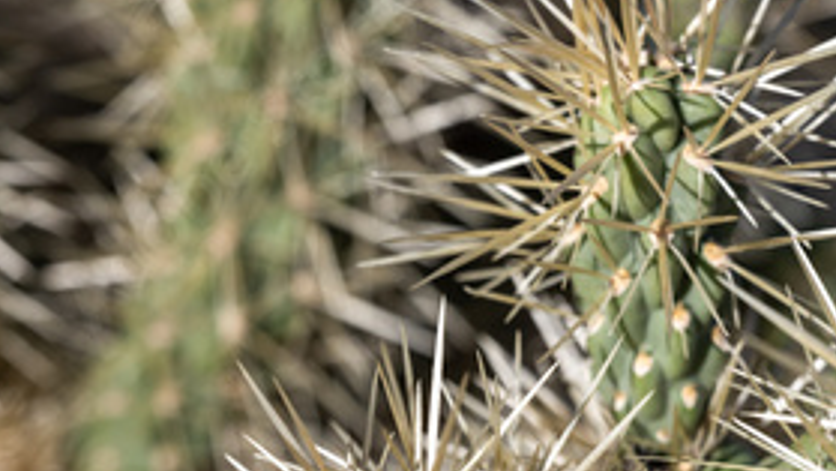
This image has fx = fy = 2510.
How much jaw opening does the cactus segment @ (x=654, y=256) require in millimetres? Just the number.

22

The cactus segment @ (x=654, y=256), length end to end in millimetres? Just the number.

59

